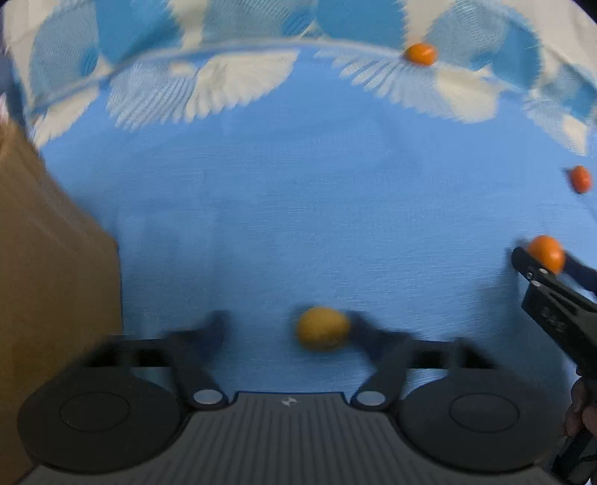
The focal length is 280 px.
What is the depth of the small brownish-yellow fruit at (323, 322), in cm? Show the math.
Actual span ≈ 2.3 cm
Edges: (319, 350), (326, 307)
Span in pixels = √((326 - 319)² + (350 - 307)²) = 44 px
Distance from the camera = focal length × actual span / span in pixels = 280 × 2.3 / 44 = 14.6 cm
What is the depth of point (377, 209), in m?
0.189
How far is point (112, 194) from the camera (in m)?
0.200
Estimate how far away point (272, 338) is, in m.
0.153
